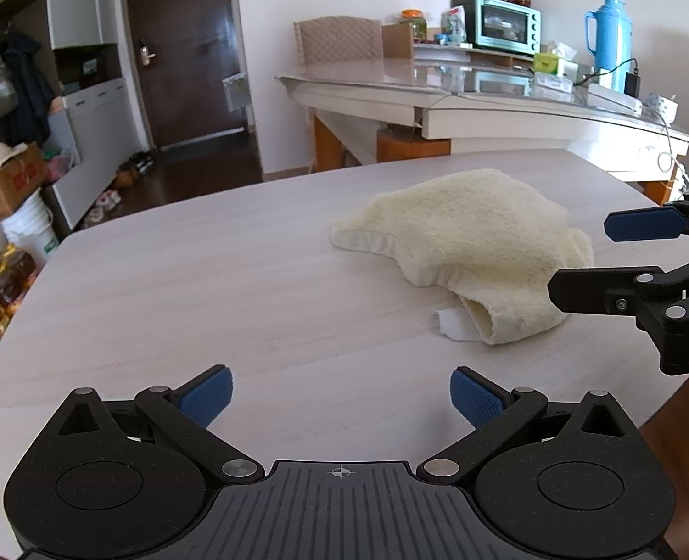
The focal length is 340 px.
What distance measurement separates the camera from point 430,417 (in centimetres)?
15.4

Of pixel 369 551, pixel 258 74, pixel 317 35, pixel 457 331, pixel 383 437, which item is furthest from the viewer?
pixel 258 74

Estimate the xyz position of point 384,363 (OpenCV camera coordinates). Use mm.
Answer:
(22, 45, 182)

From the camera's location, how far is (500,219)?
0.631ft

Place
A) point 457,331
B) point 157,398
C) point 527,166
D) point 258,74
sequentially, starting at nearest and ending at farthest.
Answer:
point 157,398
point 457,331
point 527,166
point 258,74

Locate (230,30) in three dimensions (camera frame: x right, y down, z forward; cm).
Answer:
(-103.3, -229.7, 241.2)

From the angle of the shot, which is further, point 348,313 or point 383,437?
point 348,313

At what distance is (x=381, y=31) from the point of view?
4.808 feet

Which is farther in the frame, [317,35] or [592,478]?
[317,35]

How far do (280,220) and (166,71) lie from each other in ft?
10.900

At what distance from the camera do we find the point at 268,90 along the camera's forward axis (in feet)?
5.223

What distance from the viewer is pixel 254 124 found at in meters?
1.716

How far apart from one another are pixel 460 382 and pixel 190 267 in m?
0.228

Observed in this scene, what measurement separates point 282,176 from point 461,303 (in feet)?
6.178

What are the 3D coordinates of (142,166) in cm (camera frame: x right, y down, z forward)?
(-168.7, -96.3, 241.1)

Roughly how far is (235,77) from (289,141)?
111.6 centimetres

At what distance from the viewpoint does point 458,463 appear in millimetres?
60

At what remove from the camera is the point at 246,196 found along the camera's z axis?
36.7 cm

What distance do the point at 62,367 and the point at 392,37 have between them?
1.790 meters

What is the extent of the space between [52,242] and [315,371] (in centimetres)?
202.1

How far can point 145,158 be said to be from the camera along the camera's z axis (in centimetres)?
248.3

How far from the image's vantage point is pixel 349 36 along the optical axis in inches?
52.96

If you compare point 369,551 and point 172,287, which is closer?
point 369,551
